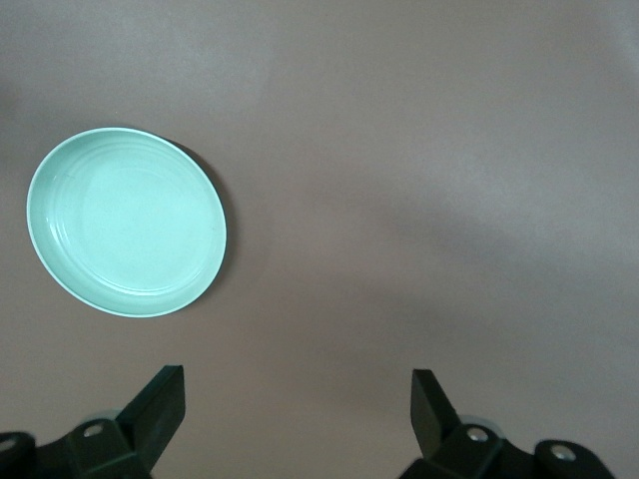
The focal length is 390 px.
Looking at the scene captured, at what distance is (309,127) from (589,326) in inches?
16.54

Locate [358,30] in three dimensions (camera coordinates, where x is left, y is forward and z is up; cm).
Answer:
(-3.5, 37.1, 20.6)

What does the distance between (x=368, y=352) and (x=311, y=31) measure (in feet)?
1.181

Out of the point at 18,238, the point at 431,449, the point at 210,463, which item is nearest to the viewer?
the point at 431,449

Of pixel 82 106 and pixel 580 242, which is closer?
pixel 82 106

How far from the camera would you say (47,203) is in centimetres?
39.2

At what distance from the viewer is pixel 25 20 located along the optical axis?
358 millimetres

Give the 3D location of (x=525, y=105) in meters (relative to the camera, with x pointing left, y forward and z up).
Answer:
(-0.210, 0.397, 0.143)

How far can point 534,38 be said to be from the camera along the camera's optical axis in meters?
0.379

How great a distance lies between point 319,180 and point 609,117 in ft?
1.024

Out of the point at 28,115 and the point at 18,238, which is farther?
the point at 18,238

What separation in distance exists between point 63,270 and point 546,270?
0.542 metres

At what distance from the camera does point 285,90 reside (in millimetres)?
384

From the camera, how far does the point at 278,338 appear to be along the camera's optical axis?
46.3cm

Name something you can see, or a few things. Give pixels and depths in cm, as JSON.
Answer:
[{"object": "plate", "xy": [125, 223], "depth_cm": 41.2}]

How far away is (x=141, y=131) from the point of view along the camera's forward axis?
36.3 centimetres

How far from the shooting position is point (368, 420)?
19.81 inches

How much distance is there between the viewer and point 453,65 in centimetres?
38.3
